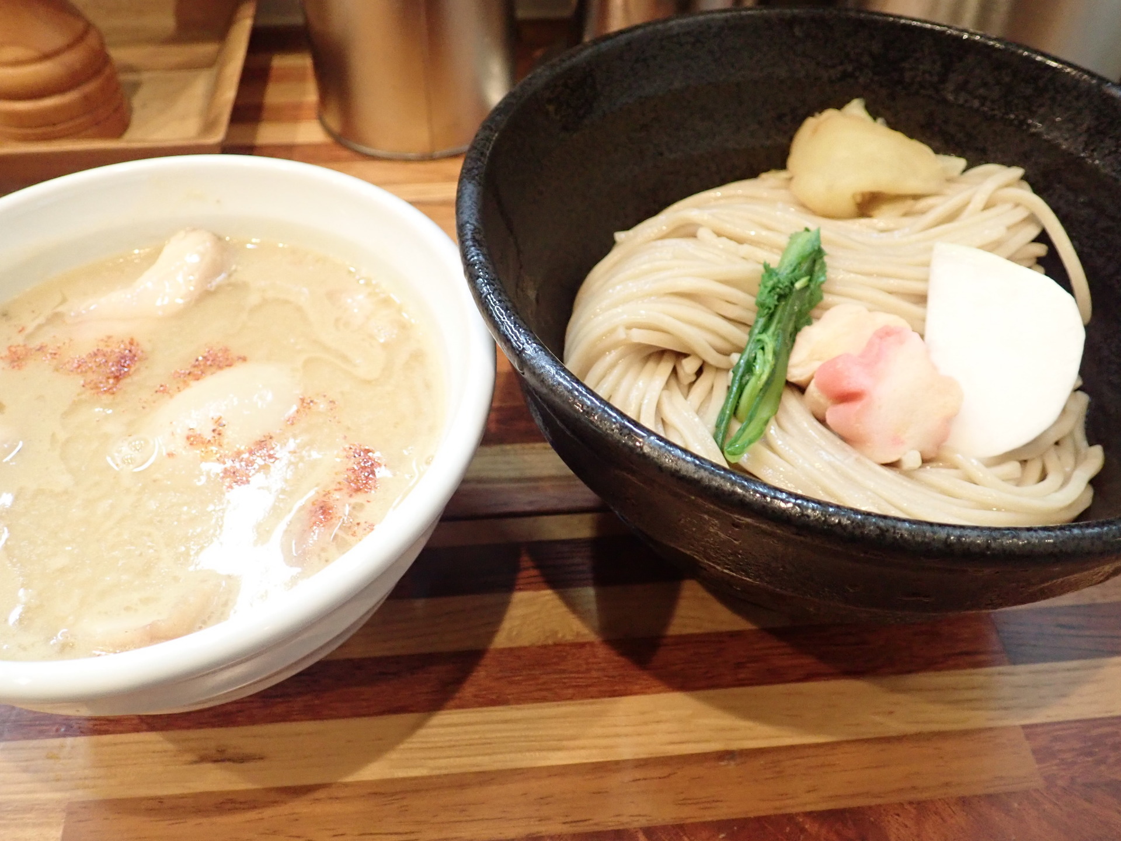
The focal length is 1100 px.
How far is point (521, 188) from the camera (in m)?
0.30
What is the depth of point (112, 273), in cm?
32.3
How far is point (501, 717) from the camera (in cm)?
27.4
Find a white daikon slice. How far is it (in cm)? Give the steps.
Pixel: (1001, 346)
Edge pixels: (979, 249), (1022, 444)
Size in the image = √((1022 − 979)² + (444 − 249)²) = 200 px
Physical size ≈ 5.6 cm
Depth = focal length × physical size / size in the image = 1100 × 5.6 / 200 = 30.8 cm
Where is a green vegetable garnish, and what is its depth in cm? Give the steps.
Pixel: (771, 342)
Edge pixels: (728, 461), (816, 230)
Size in the image = √((816 − 728)² + (461 − 230)²) = 247 px
Physical size ≈ 6.8 cm
Depth = focal length × physical size / size in the image = 1100 × 6.8 / 247 = 30.3 cm
